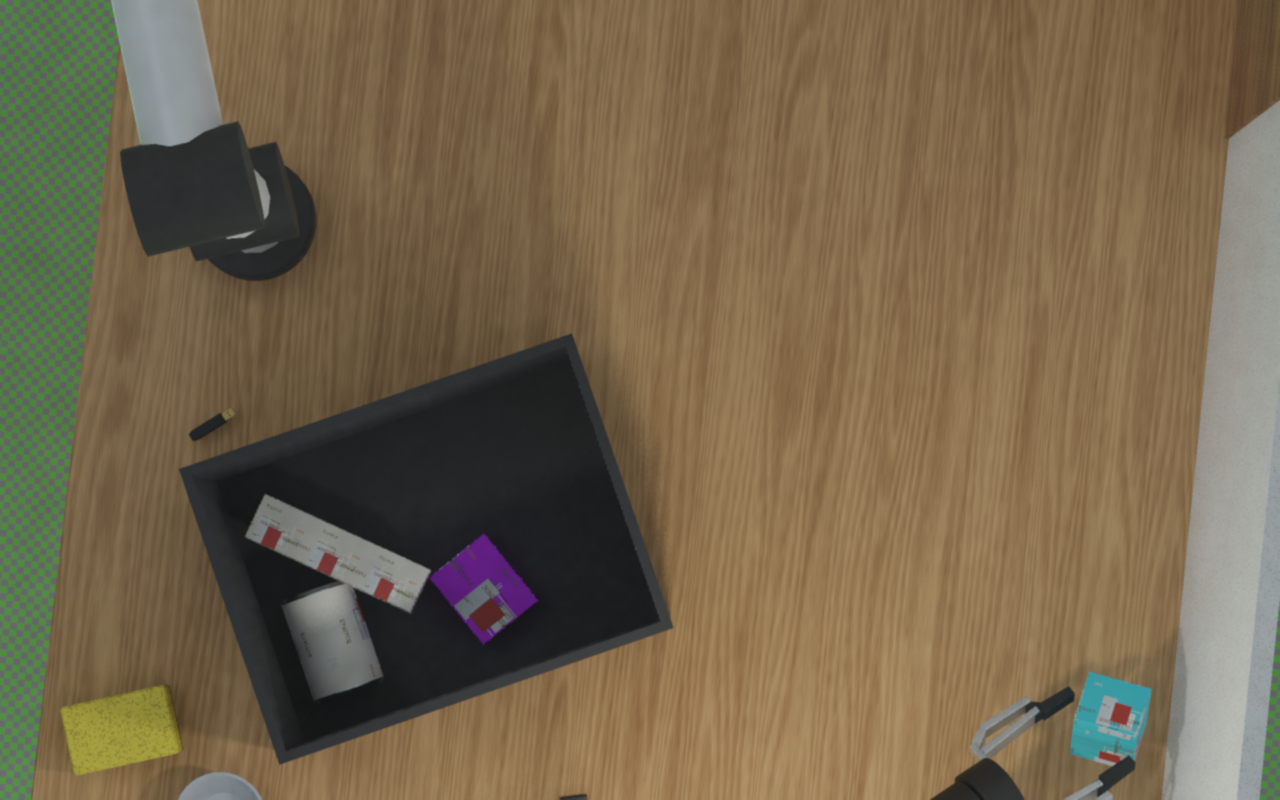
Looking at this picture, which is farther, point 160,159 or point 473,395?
point 473,395

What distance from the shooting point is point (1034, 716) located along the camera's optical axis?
12.337 ft

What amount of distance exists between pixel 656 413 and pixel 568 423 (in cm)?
9.0

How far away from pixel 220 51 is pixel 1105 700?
3.651 ft

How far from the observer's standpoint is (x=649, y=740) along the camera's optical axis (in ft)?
12.66

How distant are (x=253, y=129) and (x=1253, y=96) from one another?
3.316 feet

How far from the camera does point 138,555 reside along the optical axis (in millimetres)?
3868

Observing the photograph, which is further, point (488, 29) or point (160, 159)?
point (488, 29)

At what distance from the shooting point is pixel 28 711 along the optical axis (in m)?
4.46

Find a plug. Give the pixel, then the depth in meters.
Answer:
(211, 425), 3.862 meters

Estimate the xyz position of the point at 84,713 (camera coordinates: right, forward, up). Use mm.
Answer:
(-559, 3822, -315)

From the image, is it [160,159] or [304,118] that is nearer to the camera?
[160,159]

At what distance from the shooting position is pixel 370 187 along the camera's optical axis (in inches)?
153.02

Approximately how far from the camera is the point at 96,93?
4.50 metres

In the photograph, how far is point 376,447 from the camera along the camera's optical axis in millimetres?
3871

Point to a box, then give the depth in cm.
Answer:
(1109, 719), 372.1 cm

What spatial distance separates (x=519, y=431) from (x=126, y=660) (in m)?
0.46

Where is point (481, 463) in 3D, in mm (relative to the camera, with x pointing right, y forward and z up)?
(-161, 3870, -65)

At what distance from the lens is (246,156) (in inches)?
128.49
